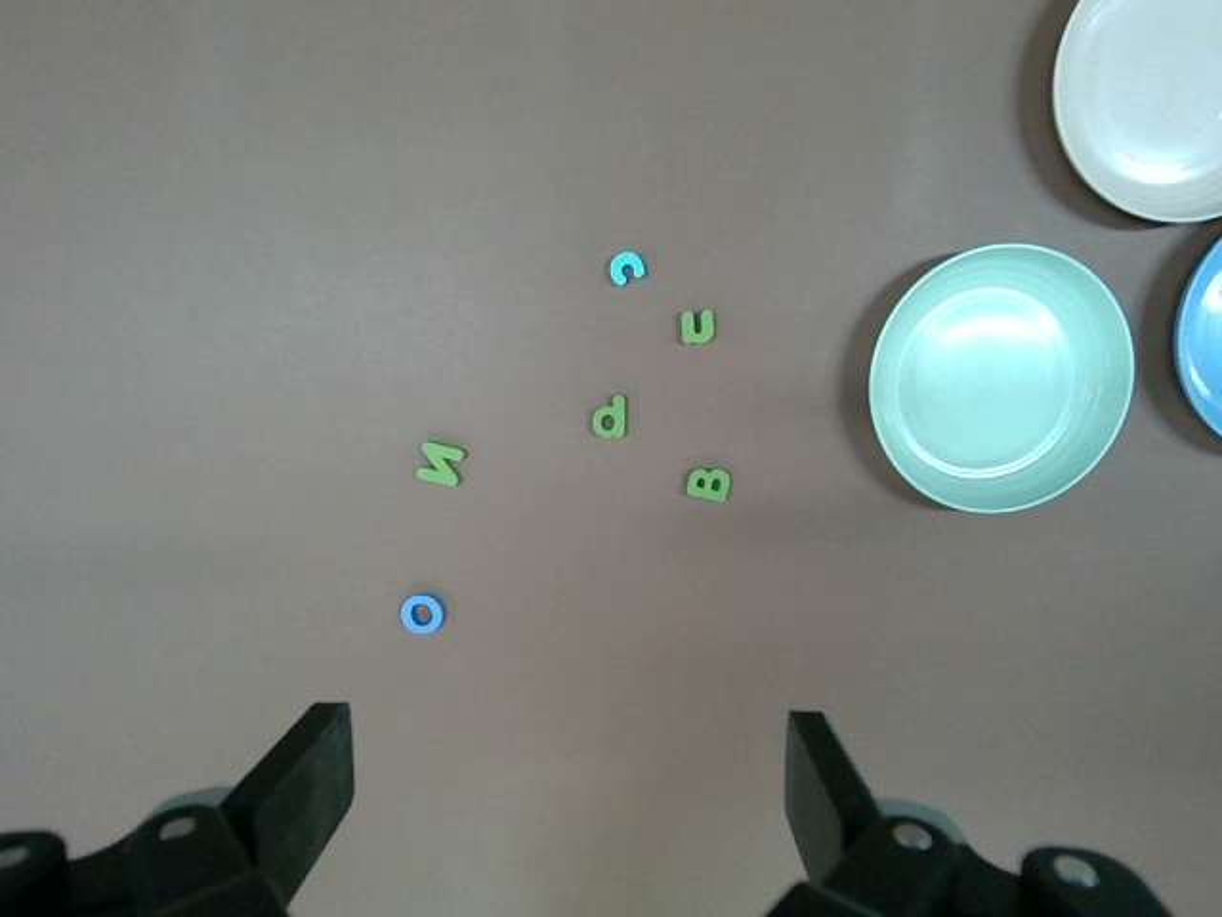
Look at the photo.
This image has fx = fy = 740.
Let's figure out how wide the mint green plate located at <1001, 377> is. 19.7 centimetres
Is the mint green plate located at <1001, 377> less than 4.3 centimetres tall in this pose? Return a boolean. True
